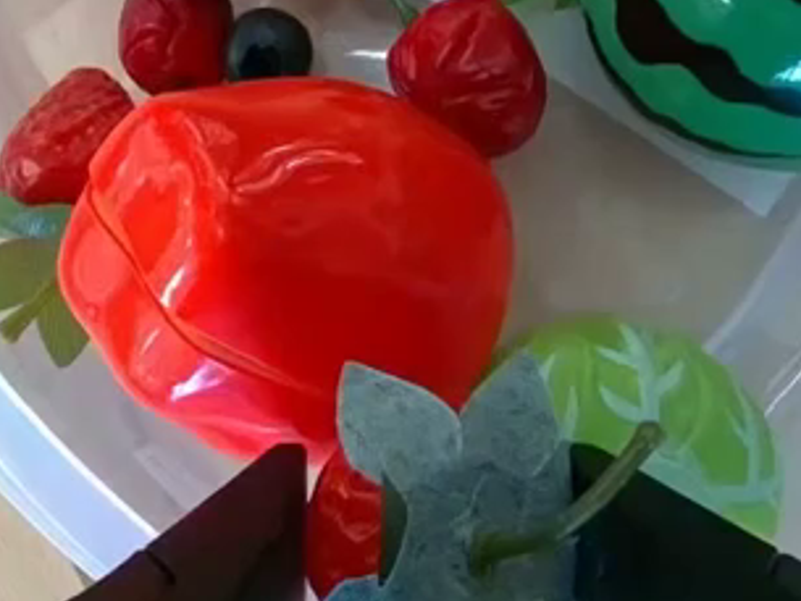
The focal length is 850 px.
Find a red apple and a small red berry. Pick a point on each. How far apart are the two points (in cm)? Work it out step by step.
Red apple: at (287, 255), depth: about 9.9 cm
Small red berry: at (363, 526), depth: about 8.7 cm
Difference across the image: about 3.0 cm
Depth difference = 9.9 - 8.7 = 1.2 cm
Total distance = sqrt(difference across the image^2 + depth difference^2) = sqrt(3.0^2 + 1.2^2) = 3.2 cm
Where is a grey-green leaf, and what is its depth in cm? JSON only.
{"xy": [442, 478], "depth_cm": 8.4}
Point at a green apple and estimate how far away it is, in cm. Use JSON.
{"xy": [713, 434], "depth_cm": 11.4}
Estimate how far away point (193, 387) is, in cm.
10.3
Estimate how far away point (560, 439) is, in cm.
8.5
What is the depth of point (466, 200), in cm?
11.1
